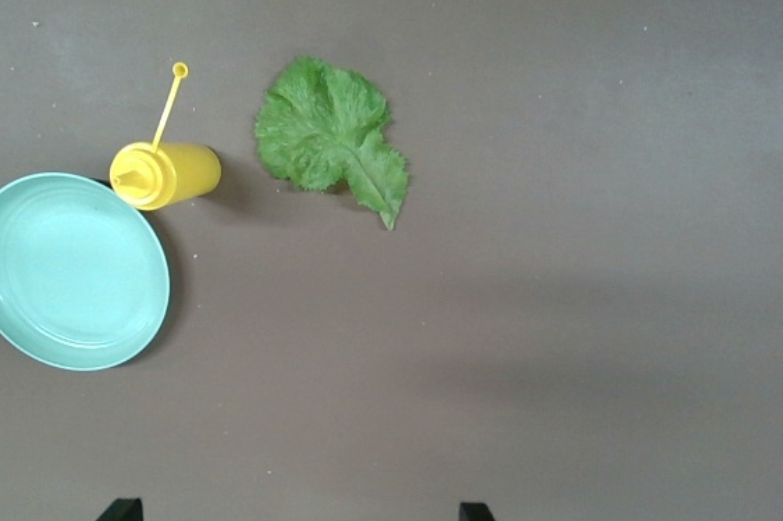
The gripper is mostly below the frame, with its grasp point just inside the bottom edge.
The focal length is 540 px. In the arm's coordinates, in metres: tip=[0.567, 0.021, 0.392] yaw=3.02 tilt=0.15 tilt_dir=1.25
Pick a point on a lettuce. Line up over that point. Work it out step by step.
Lettuce: at (331, 136)
Spot straight below the gripper: (338, 275)
Error right in the picture ≈ -0.005 m
Error up in the picture ≈ 0.132 m
Picture right, in the arm's axes = (cos(yaw), sin(yaw)) = (cos(3.02), sin(3.02)) = (-0.993, 0.121)
Picture up, in the arm's axes = (-sin(yaw), cos(yaw)) = (-0.121, -0.993)
Move = error right × picture right + error up × picture up = -0.005 × (-0.993, 0.121) + 0.132 × (-0.121, -0.993) = (-0.011, -0.132) m
Goal = tip + move = (0.567, 0.021) + (-0.011, -0.132) = (0.556, -0.111) m
Distance to move = √((-0.011)² + (-0.132)²) = 0.132 m
Lined up already (within 0.02 m)? 0.132 ≥ 0.02, so no
